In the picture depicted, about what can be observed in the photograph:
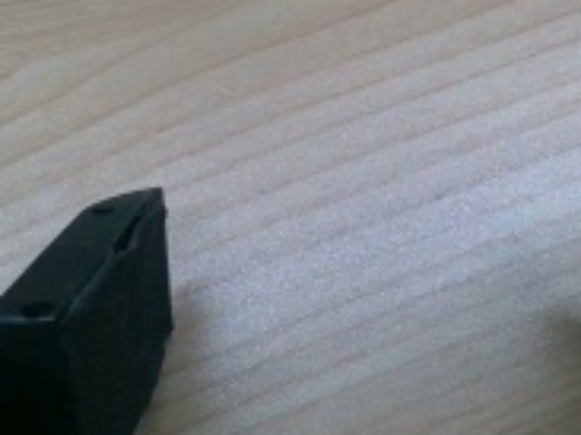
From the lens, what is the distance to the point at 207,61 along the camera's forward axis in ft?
0.43

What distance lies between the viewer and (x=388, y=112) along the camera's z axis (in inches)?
4.93

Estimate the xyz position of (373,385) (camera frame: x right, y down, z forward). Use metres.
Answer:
(0.012, 0.025, 0.101)

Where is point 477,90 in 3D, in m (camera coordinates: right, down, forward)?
(0.035, -0.024, 0.127)

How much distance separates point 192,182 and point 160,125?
0.01 meters

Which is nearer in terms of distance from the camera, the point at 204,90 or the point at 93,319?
the point at 93,319

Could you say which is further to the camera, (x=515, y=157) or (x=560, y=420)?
(x=515, y=157)

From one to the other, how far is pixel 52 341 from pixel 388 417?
5.4cm

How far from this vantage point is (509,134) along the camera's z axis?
0.12m

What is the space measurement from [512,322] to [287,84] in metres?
0.06

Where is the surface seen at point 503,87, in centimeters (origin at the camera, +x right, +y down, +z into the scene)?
(4.0, -2.4, 12.8)

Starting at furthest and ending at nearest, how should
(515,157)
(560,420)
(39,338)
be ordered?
(515,157) > (560,420) > (39,338)

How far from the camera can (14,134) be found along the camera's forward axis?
4.93 inches

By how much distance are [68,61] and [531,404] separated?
10.2 centimetres

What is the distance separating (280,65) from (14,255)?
59 millimetres

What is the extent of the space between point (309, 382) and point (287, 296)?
0.046 feet

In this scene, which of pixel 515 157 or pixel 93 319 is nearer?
pixel 93 319

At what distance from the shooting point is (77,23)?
5.43 inches

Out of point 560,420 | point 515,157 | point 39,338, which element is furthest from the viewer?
point 515,157

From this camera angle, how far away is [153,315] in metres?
0.09

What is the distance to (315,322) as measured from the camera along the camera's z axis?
106 millimetres

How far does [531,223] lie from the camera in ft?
0.37

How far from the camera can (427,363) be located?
0.337 feet
